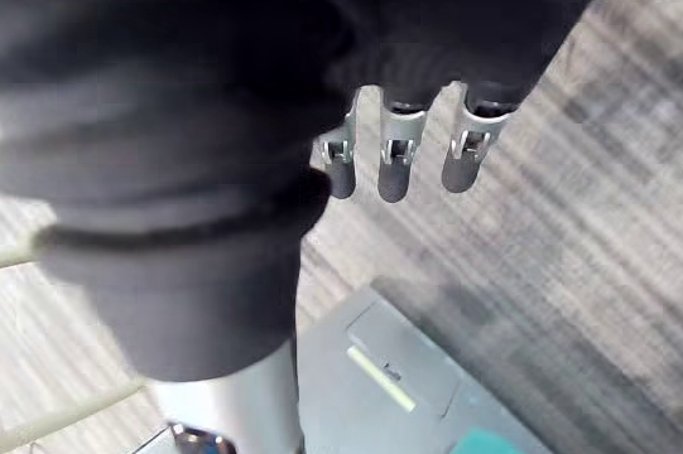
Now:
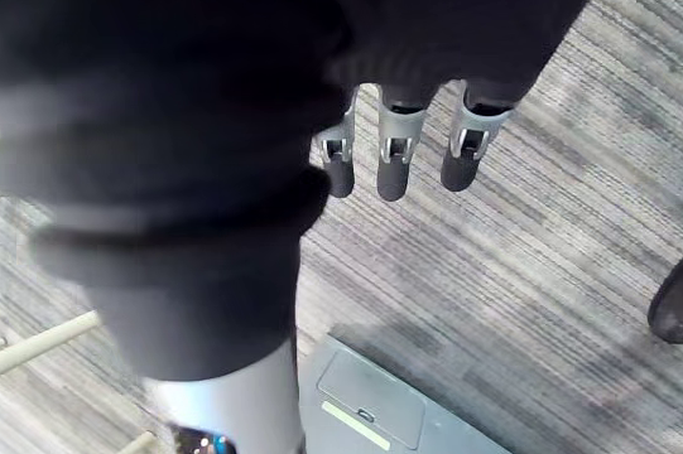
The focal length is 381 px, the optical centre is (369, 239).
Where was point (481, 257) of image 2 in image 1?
[561, 218]
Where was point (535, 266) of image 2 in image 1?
[628, 237]
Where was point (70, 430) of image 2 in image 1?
[113, 342]
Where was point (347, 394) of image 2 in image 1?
[377, 346]
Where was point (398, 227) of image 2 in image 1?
hidden
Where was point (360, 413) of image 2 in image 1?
[387, 367]
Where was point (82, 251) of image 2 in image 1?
on the gripper
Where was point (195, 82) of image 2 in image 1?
on the gripper
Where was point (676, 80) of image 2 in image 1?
out of view
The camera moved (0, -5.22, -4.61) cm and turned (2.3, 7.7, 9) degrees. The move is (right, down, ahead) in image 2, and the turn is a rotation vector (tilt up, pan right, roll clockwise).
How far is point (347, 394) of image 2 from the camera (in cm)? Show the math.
Match in image 1: (377, 346)
Lens distortion: small
With the camera's turn undone = (377, 346) rotated by (-2.3, -7.7, -9) degrees = (344, 364)
Disparity in y = 364 - 394 = -30 px
Pixels from centre = 364 - 239 = 125 px
Depth = (focal length * move down - pixels from centre * move ahead) / disparity = (381 * (-5.22) - 125 * (-4.61)) / (-30) = (-1988.82 - (-576.25)) / (-30) = -1412.57 / (-30) = 47.1 cm
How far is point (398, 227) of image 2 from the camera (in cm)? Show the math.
Match in image 1: hidden, so can't triangulate
Estimated depth: about 47.7 cm
